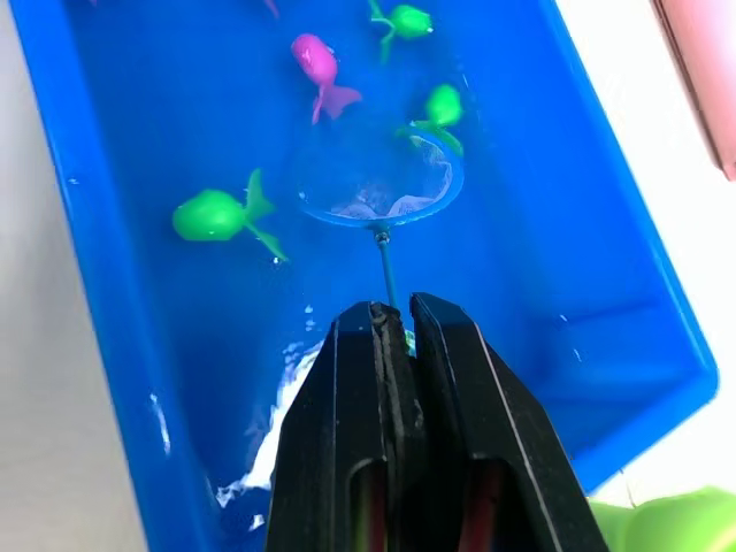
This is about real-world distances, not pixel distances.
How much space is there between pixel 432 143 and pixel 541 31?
6.4cm

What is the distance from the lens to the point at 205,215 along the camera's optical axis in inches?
5.80

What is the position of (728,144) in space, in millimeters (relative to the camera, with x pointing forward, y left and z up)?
(354, -287, 102)

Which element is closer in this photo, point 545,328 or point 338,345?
point 338,345

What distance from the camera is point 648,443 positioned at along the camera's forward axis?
0.146m

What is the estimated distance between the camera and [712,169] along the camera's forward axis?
0.355 m

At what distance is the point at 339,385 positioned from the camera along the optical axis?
0.064 metres

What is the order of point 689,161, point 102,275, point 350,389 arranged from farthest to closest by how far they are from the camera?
point 689,161, point 102,275, point 350,389

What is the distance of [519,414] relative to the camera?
62 mm

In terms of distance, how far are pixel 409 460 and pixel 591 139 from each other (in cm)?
16.9

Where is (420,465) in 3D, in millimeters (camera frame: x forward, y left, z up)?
(62, -7, -27)

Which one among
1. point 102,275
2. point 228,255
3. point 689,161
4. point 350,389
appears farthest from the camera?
point 689,161

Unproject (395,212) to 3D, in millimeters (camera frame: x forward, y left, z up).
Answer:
(165, -10, 22)

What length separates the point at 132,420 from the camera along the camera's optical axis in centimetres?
8.9

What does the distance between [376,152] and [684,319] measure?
0.452ft

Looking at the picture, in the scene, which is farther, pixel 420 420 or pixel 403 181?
pixel 403 181

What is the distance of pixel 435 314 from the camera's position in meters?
0.079

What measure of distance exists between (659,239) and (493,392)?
0.152 meters

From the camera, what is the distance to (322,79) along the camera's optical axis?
0.629 feet

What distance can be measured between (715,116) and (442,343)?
414 mm

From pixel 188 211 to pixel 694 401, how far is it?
18.8cm

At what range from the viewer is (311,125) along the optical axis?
0.190 metres
